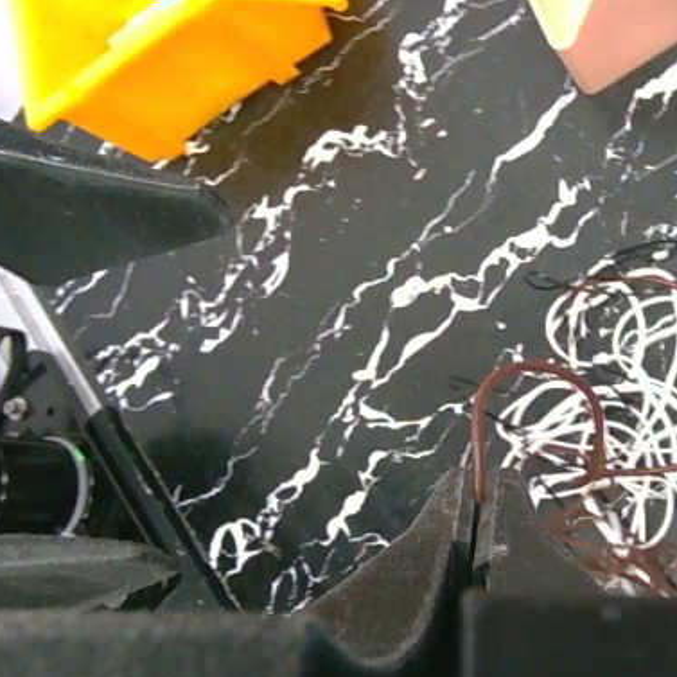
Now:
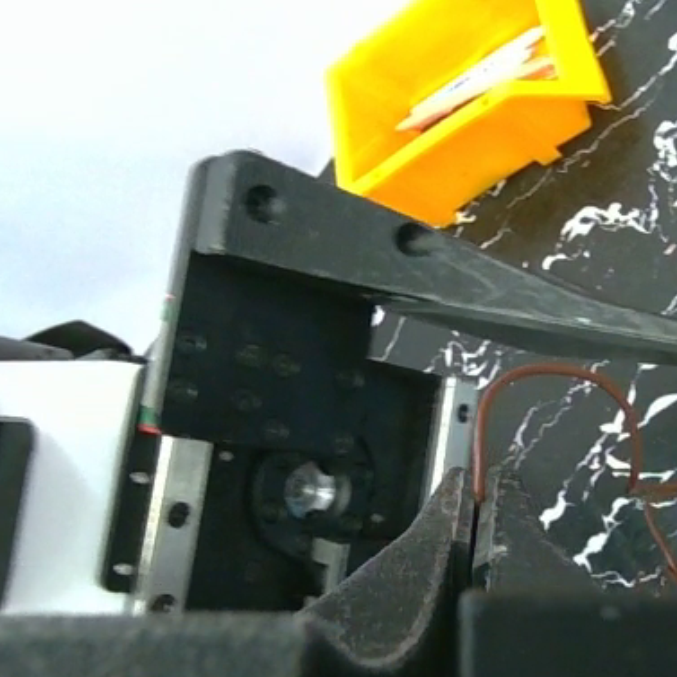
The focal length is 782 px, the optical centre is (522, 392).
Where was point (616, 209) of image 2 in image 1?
[362, 132]
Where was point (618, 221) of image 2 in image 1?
[364, 146]
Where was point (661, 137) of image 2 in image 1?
[407, 50]
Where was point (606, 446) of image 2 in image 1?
[359, 395]
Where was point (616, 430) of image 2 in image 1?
[370, 376]
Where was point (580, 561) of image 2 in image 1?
[341, 525]
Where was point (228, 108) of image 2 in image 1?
out of view
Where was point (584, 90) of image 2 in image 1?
out of view
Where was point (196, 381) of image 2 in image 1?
moved
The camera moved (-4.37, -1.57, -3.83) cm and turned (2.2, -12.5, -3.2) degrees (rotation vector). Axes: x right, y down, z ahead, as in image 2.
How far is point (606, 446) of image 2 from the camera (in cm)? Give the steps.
Match in image 1: (359, 395)
Lens distortion: small
Corrected for the turn = (359, 395) rotated by (-2.2, 12.5, 3.2) degrees = (531, 421)
Parallax in x = 531 - 606 = -75 px
Pixels from centre = 531 - 522 = 9 px
Depth = (focal length × move right - pixels from centre × move ahead) / parallax = (782 × (-4.37) - 9 × (-3.83)) / (-75) = (-3417.34 - (-34.47)) / (-75) = -3382.87 / (-75) = 45.1 cm
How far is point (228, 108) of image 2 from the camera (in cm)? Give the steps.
Match in image 1: out of view, so can't triangulate
Depth by eye ≈ 63.3 cm
